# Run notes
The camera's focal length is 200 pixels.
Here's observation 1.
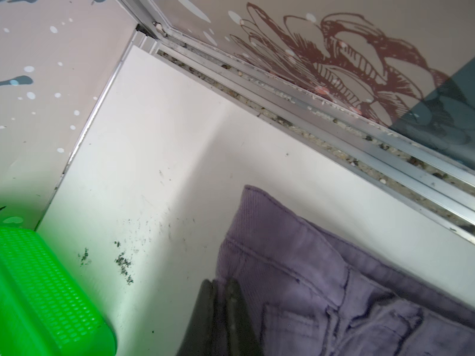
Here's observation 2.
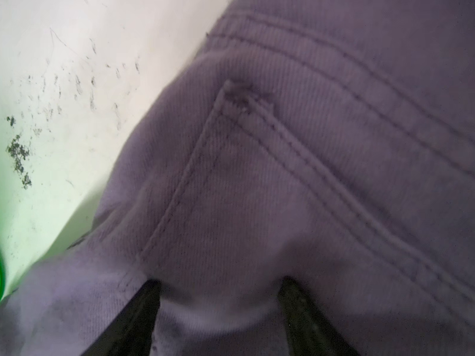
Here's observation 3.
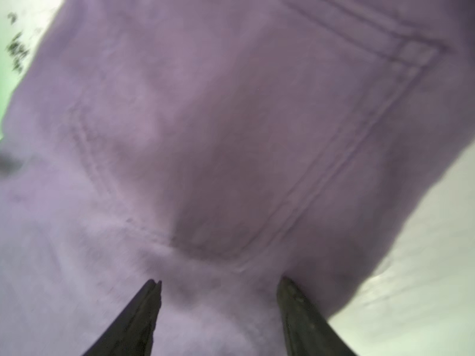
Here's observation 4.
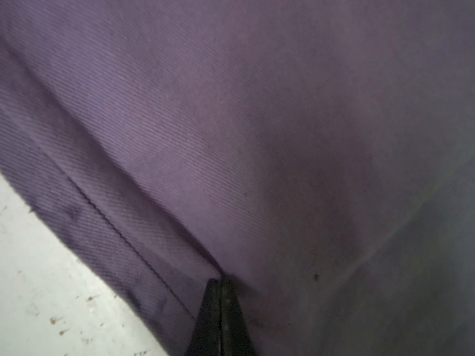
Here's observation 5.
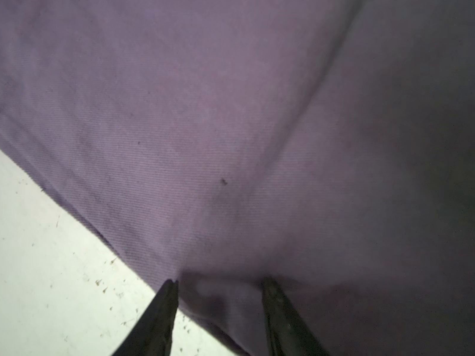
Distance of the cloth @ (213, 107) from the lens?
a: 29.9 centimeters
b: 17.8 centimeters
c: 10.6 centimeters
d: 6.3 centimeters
c

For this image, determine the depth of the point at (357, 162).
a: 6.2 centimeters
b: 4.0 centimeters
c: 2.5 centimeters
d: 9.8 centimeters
d

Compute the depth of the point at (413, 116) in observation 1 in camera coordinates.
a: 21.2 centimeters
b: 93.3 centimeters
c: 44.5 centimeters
a

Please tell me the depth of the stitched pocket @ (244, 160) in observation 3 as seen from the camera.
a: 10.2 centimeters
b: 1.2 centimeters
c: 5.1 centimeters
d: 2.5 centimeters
a

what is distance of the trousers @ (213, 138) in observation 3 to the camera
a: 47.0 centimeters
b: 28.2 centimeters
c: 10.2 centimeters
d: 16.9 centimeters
c

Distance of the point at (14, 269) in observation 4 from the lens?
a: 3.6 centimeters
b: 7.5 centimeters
b

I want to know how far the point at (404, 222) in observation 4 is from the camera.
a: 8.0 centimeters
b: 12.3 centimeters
b

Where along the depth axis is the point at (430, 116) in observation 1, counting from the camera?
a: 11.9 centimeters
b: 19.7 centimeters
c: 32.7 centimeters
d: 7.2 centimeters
b

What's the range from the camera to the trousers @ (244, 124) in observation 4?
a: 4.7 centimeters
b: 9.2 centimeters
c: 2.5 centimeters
b

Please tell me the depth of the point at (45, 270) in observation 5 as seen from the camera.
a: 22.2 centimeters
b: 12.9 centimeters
b

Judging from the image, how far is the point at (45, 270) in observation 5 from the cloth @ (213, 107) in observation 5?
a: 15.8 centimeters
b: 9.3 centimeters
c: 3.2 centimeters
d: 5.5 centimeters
a

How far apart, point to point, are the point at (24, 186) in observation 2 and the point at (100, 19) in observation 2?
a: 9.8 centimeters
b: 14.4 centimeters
b

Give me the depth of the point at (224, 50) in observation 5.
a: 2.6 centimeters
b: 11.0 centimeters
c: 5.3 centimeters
b

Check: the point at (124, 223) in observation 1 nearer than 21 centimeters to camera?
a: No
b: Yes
a

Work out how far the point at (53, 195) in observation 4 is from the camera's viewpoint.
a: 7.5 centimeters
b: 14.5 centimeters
a

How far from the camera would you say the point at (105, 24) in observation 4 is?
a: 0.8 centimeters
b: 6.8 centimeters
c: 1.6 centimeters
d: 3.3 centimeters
b

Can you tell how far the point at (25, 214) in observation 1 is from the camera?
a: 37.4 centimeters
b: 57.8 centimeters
a

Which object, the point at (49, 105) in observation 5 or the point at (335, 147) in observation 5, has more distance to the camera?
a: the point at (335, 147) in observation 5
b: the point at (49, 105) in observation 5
b

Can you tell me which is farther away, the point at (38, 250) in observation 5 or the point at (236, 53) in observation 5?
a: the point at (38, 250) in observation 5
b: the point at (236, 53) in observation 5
a

